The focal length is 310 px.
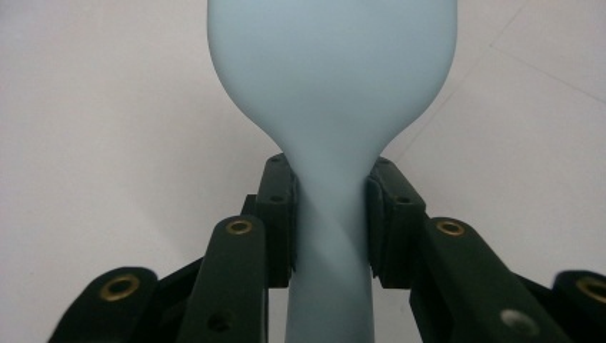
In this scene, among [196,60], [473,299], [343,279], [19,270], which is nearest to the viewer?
[473,299]

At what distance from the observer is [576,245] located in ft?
0.557

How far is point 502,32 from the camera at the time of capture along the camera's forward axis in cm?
23.9

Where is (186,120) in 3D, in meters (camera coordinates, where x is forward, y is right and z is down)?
(0.209, -0.078, -0.034)

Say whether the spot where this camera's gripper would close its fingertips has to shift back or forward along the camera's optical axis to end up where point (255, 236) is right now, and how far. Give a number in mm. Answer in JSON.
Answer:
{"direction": "back", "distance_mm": 43}

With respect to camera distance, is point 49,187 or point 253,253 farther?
point 49,187

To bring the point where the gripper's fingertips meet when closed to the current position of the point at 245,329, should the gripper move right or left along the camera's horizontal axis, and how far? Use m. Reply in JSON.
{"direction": "left", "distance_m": 0.017}

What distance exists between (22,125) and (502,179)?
1.032 ft

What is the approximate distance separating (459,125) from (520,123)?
41mm

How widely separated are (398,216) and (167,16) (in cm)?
26.2

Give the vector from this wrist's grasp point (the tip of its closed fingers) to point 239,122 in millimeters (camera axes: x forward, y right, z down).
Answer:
(96, -51, -39)

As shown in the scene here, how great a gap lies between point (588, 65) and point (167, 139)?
0.300m

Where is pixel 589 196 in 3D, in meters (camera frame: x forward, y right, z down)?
(0.181, 0.169, 0.015)

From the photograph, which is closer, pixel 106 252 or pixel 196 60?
pixel 106 252

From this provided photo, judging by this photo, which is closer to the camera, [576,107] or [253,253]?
[253,253]

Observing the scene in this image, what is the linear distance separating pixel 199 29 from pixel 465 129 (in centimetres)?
21.2

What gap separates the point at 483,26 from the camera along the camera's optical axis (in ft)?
0.793

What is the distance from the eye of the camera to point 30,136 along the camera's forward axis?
0.676 ft

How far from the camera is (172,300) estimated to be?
6.4 centimetres

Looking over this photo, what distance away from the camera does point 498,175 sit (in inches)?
7.41

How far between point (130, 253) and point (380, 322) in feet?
0.459

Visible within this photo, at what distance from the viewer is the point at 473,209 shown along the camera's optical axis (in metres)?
0.179

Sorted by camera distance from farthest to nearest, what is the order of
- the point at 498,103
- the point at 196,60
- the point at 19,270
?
1. the point at 196,60
2. the point at 498,103
3. the point at 19,270

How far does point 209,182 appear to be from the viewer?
190mm

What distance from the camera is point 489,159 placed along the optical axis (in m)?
0.193

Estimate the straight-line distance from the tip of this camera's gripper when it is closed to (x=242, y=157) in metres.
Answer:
0.098

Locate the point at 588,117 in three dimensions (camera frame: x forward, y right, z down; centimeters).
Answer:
(20.4, 18.9, -3.5)
